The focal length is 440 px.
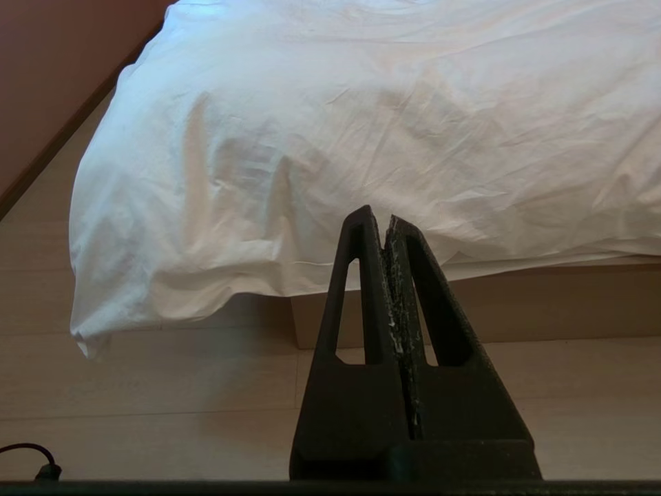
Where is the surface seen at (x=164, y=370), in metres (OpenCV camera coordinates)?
(-0.330, 0.245, 0.911)

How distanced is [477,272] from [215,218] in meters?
0.36

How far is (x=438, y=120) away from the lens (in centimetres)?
49.1

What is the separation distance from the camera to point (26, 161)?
140.7 centimetres

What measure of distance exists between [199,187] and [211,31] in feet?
0.75

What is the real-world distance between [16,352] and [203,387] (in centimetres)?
42.8

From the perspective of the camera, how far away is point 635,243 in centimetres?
59.7

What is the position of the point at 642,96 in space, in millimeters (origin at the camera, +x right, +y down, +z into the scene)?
(349, -169, 479)

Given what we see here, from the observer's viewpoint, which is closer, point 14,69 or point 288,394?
point 288,394

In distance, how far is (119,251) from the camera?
1.852 feet

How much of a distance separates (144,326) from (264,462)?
35.4cm

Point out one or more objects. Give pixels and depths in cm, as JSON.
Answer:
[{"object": "duvet", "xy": [391, 123], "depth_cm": 49.4}]

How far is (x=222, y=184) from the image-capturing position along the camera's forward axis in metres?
0.54

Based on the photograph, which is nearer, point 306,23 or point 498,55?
point 498,55

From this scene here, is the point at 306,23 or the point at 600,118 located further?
the point at 306,23

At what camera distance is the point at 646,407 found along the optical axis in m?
0.82

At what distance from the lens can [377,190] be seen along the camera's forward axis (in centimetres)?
50.2

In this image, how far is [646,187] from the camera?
50.7 cm
